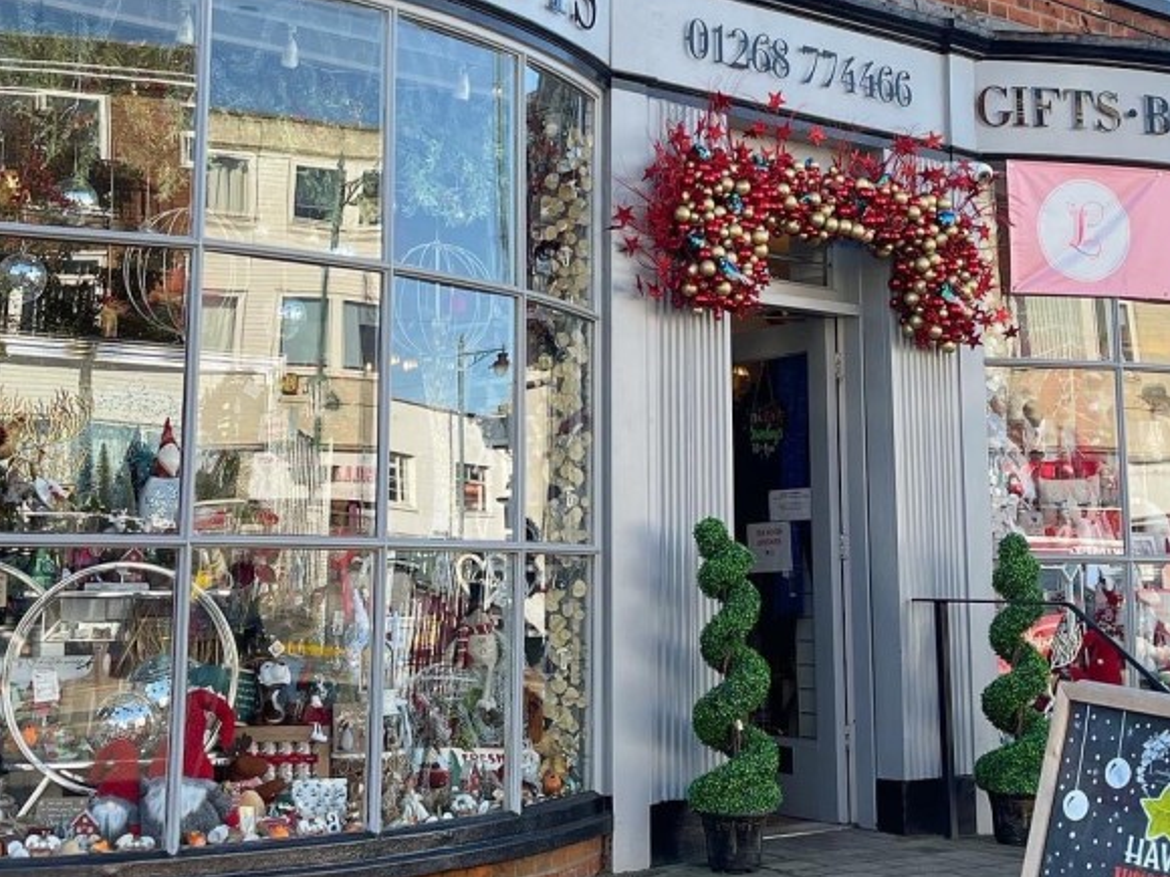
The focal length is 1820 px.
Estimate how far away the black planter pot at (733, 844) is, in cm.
727.7
